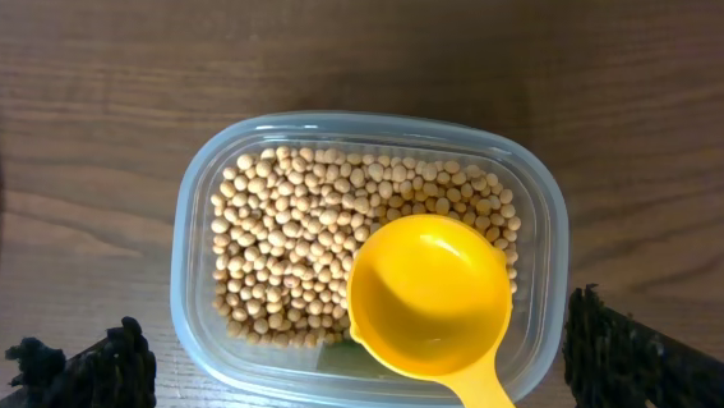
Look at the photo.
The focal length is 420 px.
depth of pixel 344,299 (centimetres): 19.9
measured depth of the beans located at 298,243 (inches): 7.6
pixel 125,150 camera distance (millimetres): 242
